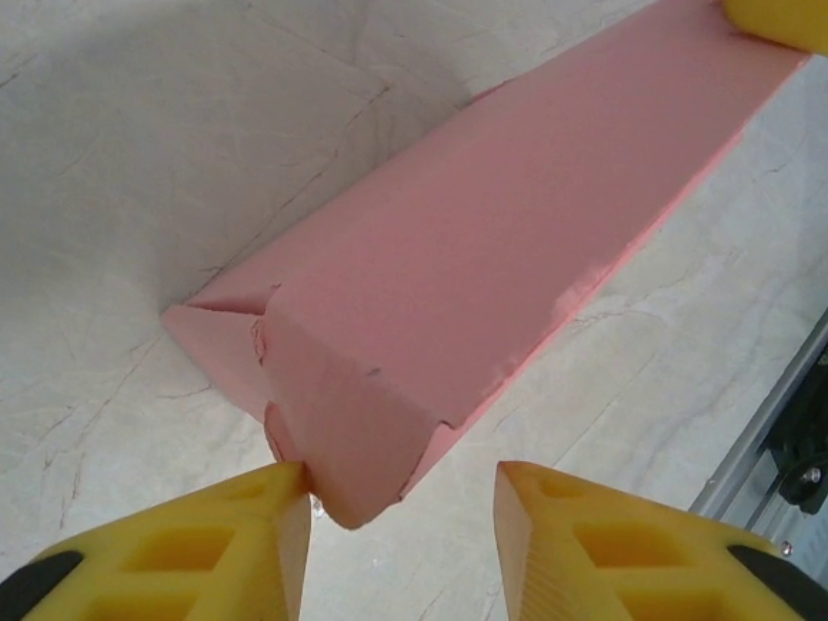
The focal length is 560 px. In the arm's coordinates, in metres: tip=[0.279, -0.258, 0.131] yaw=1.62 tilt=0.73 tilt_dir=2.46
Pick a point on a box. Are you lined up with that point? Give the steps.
Box: pixel (520, 221)
Spot straight below the gripper: (229, 404)
Error right in the picture ~ 0.013 m
Error up in the picture ~ 0.044 m
Picture right, in the arm's axes = (cos(yaw), sin(yaw)) = (cos(1.62), sin(1.62)) = (-0.049, 0.999)
Picture up, in the arm's axes = (-sin(yaw), cos(yaw)) = (-0.999, -0.049)
Move = error right * picture right + error up * picture up = 0.013 * (-0.049, 0.999) + 0.044 * (-0.999, -0.049) = (-0.045, 0.011) m
Target = tip + move = (0.279, -0.258) + (-0.045, 0.011) = (0.234, -0.247) m
Distance to move = sqrt((-0.045)**2 + 0.011**2) = 0.046 m
Lined up (within 0.02 m)? 0.046 >= 0.02, so no
